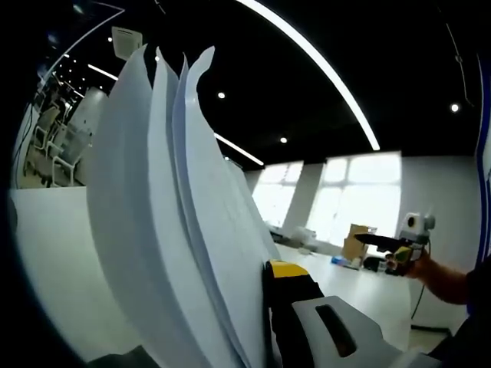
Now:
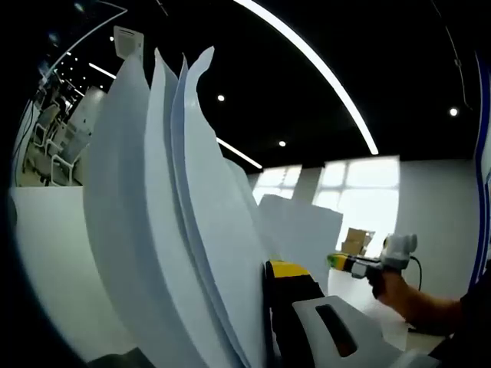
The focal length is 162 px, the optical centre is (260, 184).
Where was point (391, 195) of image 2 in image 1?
[393, 191]
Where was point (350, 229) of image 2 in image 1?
[352, 225]
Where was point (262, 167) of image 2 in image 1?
[264, 164]
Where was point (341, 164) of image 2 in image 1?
[342, 160]
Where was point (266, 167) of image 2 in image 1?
[268, 164]
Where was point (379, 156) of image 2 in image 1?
[381, 151]
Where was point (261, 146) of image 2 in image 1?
[263, 142]
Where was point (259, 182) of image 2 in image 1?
[261, 179]
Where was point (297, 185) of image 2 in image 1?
[298, 181]
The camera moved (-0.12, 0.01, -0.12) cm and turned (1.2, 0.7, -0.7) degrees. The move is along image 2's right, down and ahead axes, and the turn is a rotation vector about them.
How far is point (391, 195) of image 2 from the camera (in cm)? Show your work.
In image 1: (393, 191)
Lens distortion: too large to triangulate
Depth by eye ~ 196.7 cm
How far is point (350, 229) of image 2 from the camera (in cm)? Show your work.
In image 1: (352, 225)
Lens distortion: too large to triangulate
Depth by eye ~ 151.7 cm
